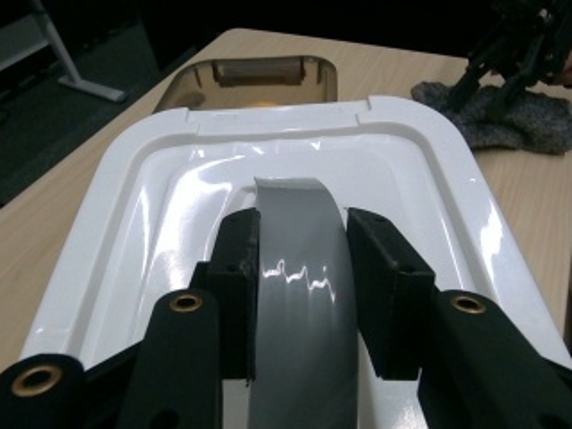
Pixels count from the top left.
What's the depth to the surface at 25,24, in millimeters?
~1810mm

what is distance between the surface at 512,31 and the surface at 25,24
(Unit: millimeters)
~2168mm

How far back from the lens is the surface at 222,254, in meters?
~0.079m

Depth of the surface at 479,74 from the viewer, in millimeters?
~449mm

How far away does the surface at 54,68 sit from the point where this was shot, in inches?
~88.9in

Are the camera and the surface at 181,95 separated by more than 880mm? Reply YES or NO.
NO

